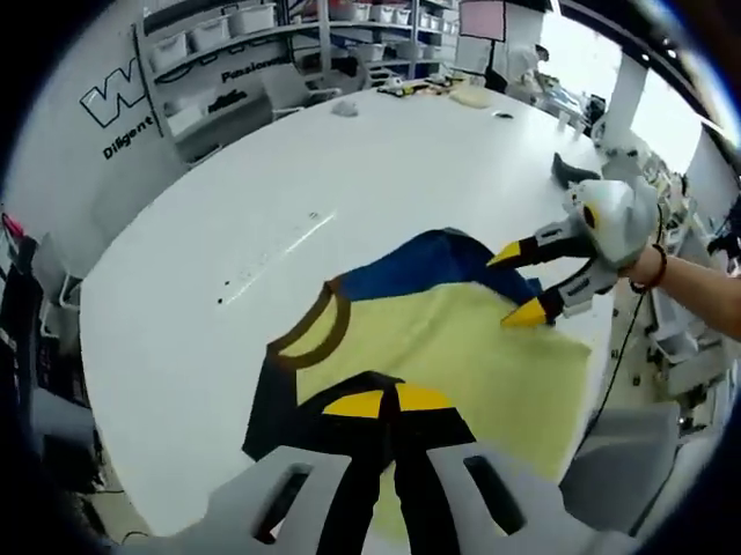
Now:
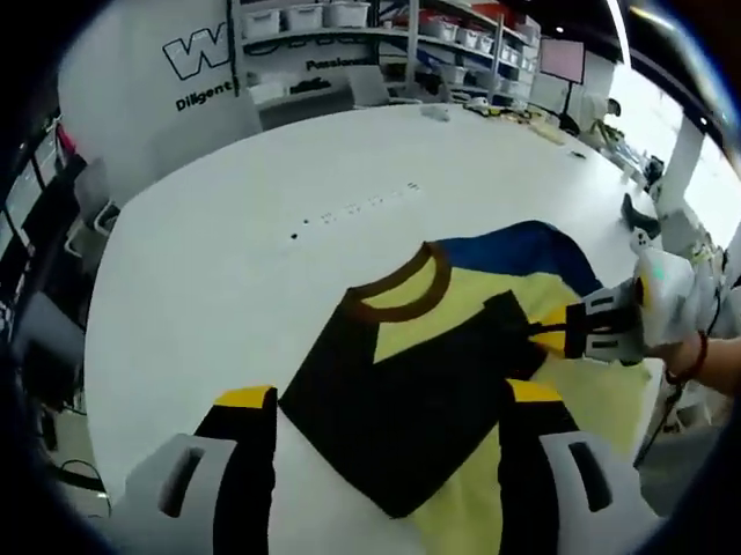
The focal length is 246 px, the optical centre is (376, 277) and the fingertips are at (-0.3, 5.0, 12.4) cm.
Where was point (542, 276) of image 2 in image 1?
[443, 288]
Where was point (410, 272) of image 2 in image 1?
[315, 315]
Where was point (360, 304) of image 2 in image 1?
[279, 357]
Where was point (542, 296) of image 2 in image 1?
[446, 307]
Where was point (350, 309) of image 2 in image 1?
[272, 362]
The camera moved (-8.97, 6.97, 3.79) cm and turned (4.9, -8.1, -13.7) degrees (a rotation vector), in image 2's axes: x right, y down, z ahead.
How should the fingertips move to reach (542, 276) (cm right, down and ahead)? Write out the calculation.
Match in image 1: (443, 288)
Lens distortion: too large to triangulate
Estimated depth ~ 26.9 cm
Right of the camera ~ 21.7 cm
Down from the camera ~ -0.1 cm
From the fingertips = (right, down, depth) - fingertips = (21.7, -0.1, 26.9) - (-0.3, 5.0, 12.4) = (22.0, -5.1, 14.5) cm
Between the fingers? no
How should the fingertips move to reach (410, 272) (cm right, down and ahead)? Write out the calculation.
Match in image 1: (315, 315)
Lens distortion: small
Without the rotation = (315, 315) rotated by (-4.9, 8.1, 13.7) degrees = (340, 324)
Parallax in x = 340 - 410 = -70 px
Pixels from centre = 340 - 376 = -36 px
Depth = (focal length * move right - pixels from centre * move ahead) / parallax = (246 * (-8.97) - (-36) * 3.79) / (-70) = (-2206.62 - (-136.44)) / (-70) = -2070.18 / (-70) = 29.6 cm
Right of the camera = (x - centre x) * depth / focal length = (410 - 376) * 29.6 / 246 = 4.1 cm
Down from the camera = (y - centre y) * depth / focal length = (272 - 277) * 29.6 / 246 = -0.6 cm
From the fingertips = (right, down, depth) - fingertips = (4.1, -0.6, 29.6) - (-0.3, 5.0, 12.4) = (4.4, -5.6, 17.2) cm
Between the fingers? no
